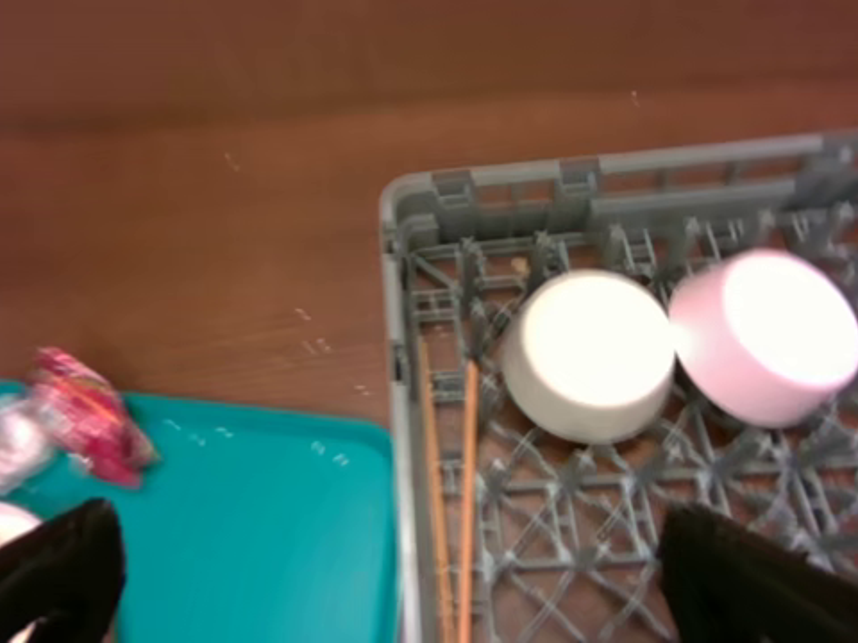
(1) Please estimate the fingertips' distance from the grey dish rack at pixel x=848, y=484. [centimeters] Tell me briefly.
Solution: The fingertips are 44.0cm from the grey dish rack.
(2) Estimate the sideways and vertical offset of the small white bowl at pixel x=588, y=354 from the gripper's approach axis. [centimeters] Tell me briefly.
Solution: It's 12.4cm to the right and 10.3cm down.
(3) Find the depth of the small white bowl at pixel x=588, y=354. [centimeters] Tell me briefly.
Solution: 37.1cm or so.
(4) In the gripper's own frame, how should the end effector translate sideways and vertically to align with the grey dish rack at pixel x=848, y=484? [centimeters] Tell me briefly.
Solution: It's 31.1cm to the right and 19.6cm down.
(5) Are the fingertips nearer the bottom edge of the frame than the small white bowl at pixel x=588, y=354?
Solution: Yes.
